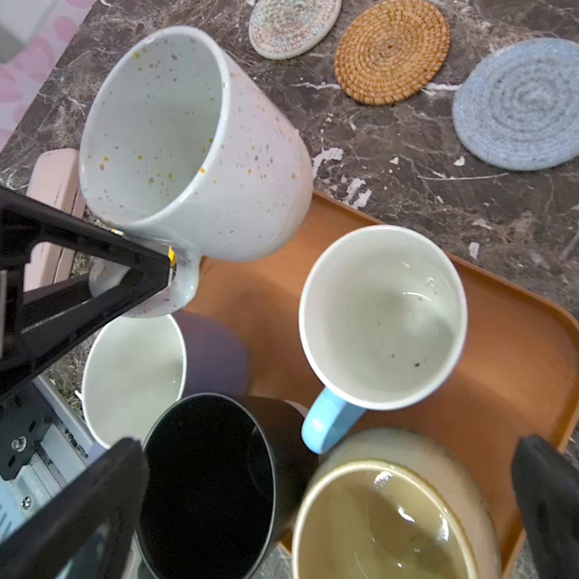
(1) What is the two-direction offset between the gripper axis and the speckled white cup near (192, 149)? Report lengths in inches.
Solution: 3.1 in to the left / 1.2 in up
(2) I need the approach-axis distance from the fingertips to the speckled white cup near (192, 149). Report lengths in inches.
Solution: approx. 6.7 in
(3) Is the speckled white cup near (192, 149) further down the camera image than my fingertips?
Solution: no
